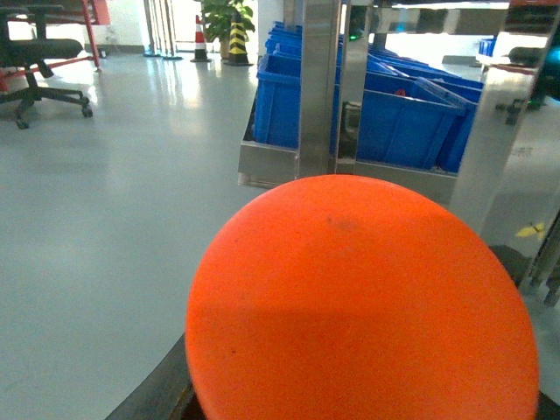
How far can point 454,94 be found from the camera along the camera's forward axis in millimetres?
875

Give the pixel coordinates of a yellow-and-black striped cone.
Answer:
(238, 38)

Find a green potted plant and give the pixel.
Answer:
(223, 13)

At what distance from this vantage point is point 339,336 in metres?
0.06

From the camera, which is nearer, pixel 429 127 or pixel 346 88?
pixel 346 88

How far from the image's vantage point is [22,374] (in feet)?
2.41

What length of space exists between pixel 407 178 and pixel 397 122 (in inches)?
5.28

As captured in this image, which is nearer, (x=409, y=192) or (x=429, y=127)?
(x=409, y=192)

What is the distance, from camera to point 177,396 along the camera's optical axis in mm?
65

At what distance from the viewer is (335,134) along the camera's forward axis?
2.544ft

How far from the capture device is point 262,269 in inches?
2.77

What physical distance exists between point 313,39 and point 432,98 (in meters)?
0.46

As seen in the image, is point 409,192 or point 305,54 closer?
point 409,192

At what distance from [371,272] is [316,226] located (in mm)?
15

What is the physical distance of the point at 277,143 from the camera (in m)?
0.84

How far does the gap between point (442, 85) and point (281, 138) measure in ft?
2.05

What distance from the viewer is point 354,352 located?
0.06 metres

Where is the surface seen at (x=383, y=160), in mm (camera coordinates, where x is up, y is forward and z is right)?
(142, 881, 243)

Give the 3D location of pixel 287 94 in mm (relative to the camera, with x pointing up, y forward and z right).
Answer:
(272, 776, 3)
